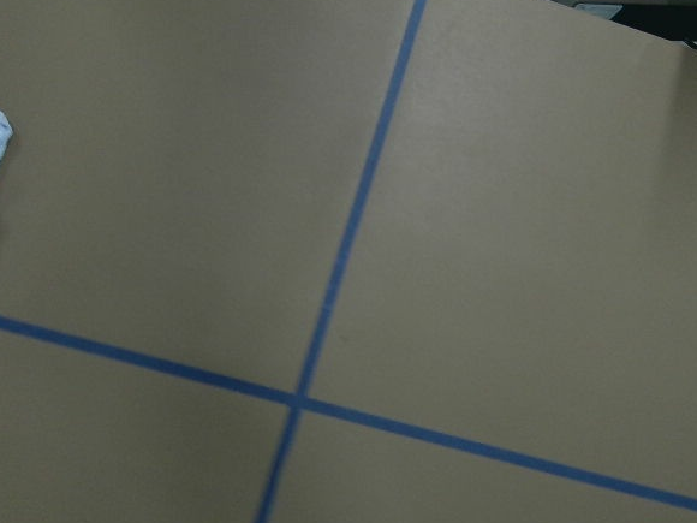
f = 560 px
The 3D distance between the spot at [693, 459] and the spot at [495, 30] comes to 408 millimetres.
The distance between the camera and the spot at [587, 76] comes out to 499 millimetres.
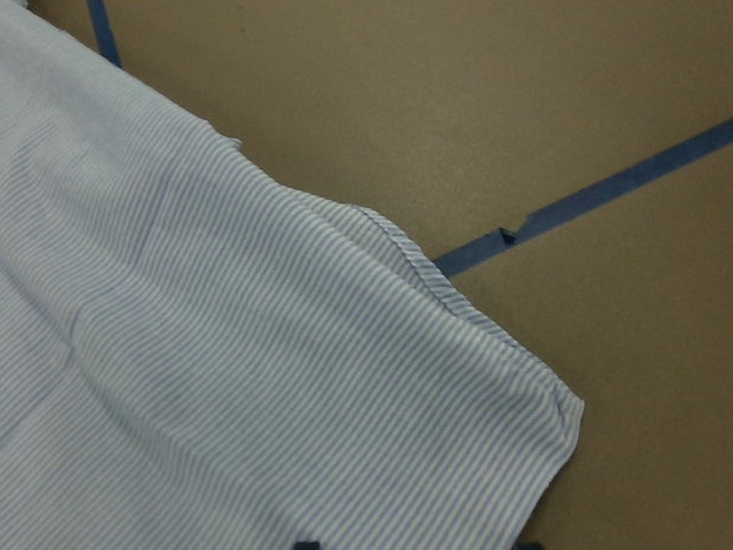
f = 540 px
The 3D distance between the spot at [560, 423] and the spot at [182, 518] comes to 122 millimetres.
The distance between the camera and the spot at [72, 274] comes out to 211 millimetres.
